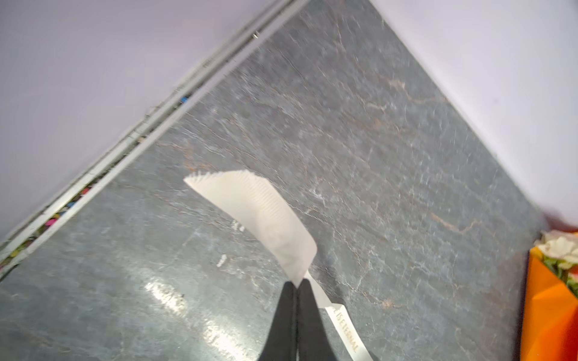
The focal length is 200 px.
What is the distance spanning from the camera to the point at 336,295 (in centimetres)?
31.3

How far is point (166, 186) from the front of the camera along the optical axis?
267 mm

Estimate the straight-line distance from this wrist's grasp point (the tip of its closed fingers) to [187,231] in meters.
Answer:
0.224

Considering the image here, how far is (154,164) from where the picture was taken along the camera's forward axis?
266mm

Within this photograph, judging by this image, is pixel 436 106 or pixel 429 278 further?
pixel 436 106

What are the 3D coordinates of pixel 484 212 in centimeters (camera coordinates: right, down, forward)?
(38.1, 6.5, 40.2)

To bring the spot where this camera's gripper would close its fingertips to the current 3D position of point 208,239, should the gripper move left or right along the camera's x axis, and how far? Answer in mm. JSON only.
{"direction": "left", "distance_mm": 113}

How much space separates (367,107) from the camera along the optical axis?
0.354 meters

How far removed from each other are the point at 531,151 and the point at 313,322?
0.562 meters

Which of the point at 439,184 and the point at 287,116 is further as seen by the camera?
the point at 439,184

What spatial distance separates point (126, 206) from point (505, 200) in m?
0.668

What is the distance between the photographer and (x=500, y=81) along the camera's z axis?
13.80 inches

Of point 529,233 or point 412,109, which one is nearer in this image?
point 412,109

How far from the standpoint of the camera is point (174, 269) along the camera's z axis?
263 millimetres

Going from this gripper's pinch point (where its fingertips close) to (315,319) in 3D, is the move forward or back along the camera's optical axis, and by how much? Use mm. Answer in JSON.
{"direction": "back", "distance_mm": 25}

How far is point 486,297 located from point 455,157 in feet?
0.840

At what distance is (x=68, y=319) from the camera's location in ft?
0.765

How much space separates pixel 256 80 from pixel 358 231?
0.899 ft

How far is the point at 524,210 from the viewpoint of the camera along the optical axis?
0.431 metres

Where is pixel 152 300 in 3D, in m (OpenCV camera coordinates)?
(-0.175, 0.145, 0.254)

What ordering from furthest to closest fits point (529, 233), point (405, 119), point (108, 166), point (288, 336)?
1. point (529, 233)
2. point (405, 119)
3. point (108, 166)
4. point (288, 336)

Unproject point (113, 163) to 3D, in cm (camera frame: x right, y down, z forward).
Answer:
(-26.0, -1.9, 29.4)

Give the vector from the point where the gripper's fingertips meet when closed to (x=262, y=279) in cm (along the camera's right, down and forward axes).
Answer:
(-4.1, 8.4, 19.5)

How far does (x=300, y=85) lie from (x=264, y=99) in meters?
0.064

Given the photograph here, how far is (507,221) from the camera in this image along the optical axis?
16.36 inches

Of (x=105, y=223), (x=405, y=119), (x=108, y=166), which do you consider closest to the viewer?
(x=105, y=223)

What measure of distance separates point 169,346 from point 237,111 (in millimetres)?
301
